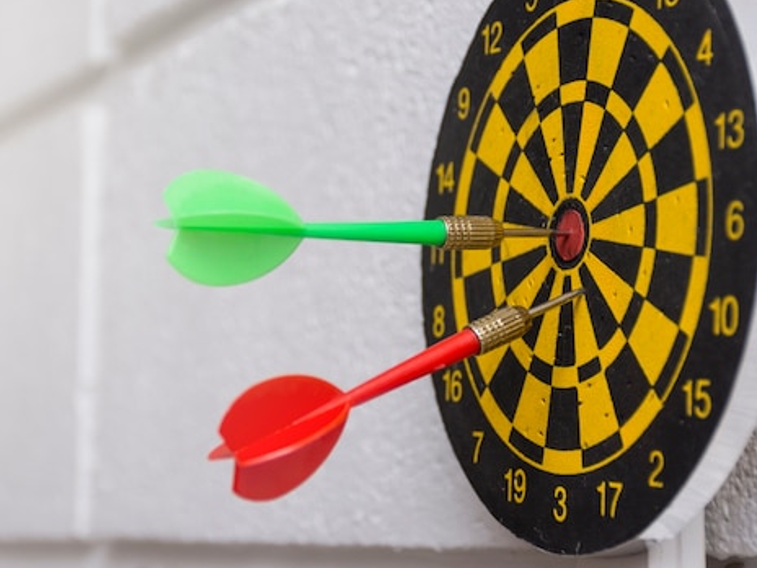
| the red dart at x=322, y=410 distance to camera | 51 centimeters |
